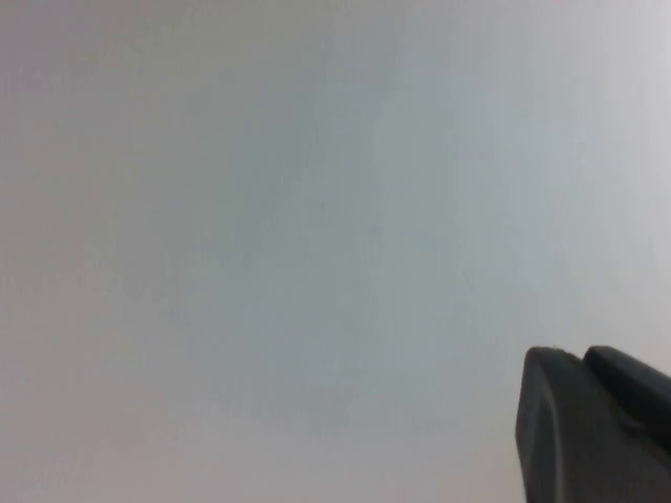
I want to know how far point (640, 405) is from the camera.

9.0 cm

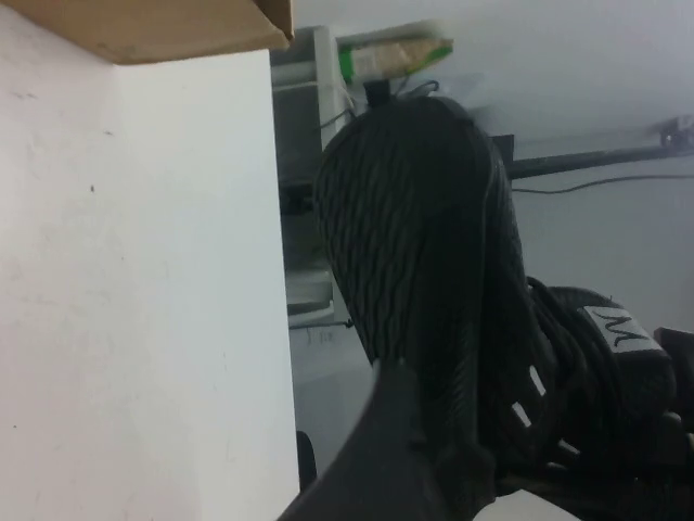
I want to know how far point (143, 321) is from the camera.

45.8 cm

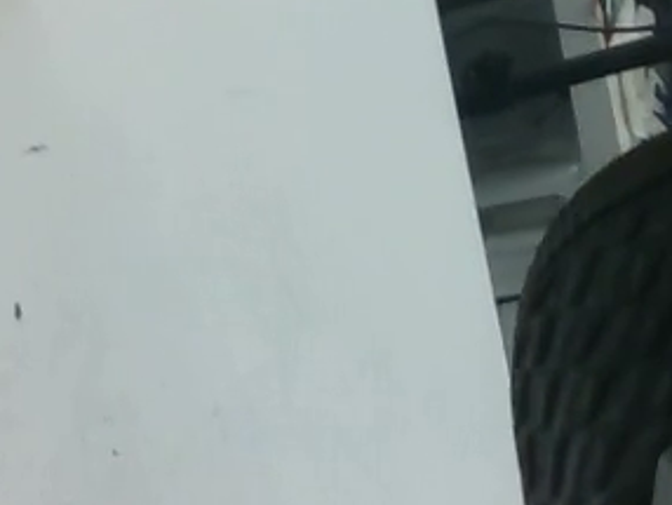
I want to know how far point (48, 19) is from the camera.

39.3 cm

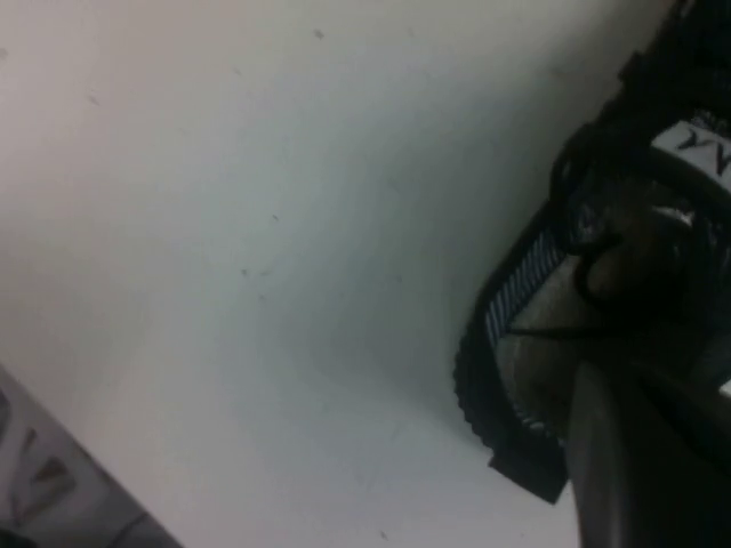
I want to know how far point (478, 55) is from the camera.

33.0 cm

